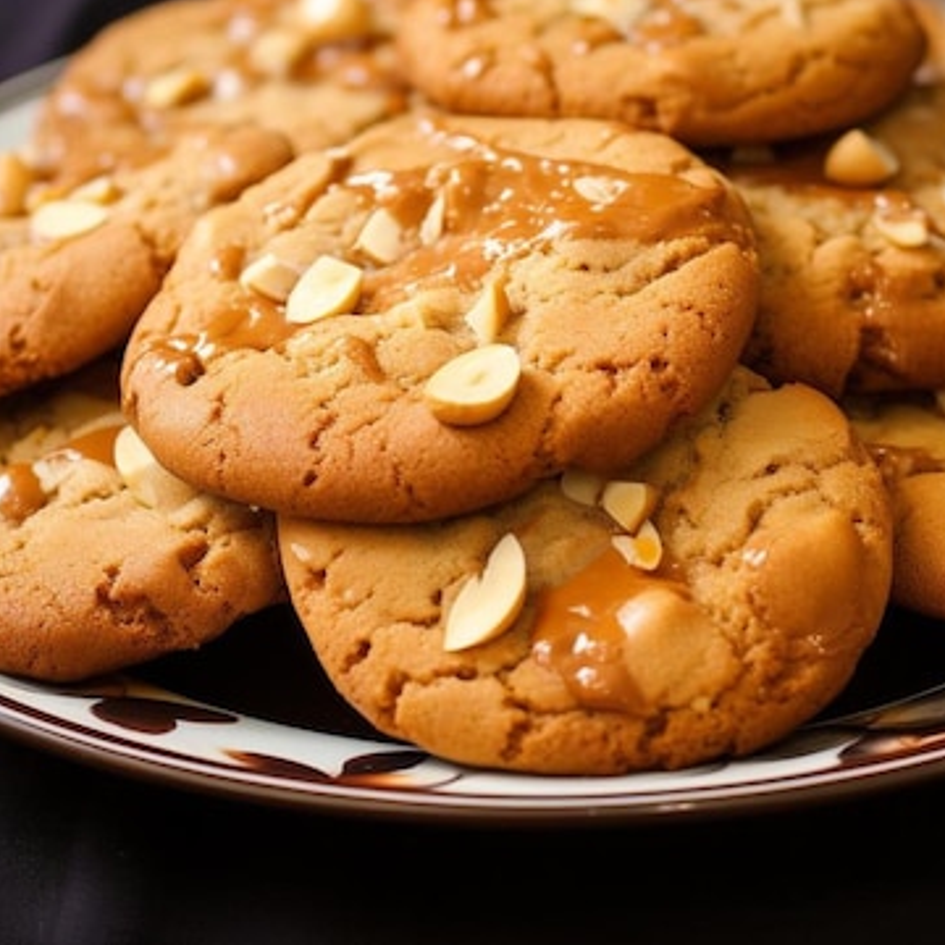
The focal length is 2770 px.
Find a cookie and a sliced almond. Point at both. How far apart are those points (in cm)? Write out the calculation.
Cookie: pixel (444, 313), depth ≈ 35.4 cm
Sliced almond: pixel (489, 599), depth ≈ 33.4 cm
Offset across the image ≈ 3.6 cm
Depth offset = 35.4 - 33.4 = 2.0 cm
Distance = √(offset across the image² + depth offset²) = √(3.6² + 2.0²) = 4.1 cm
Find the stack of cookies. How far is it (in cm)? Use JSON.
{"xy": [555, 350], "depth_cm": 34.6}
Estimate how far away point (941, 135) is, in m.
0.40
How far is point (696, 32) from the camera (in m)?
0.40
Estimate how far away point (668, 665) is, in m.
0.33
